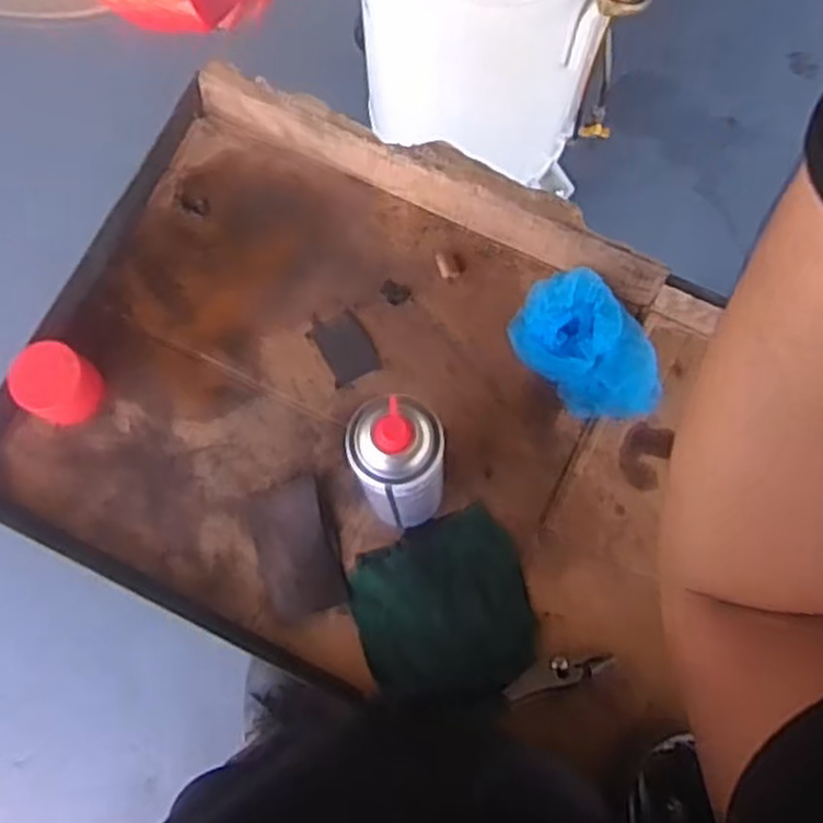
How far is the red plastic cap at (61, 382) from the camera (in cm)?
77.2
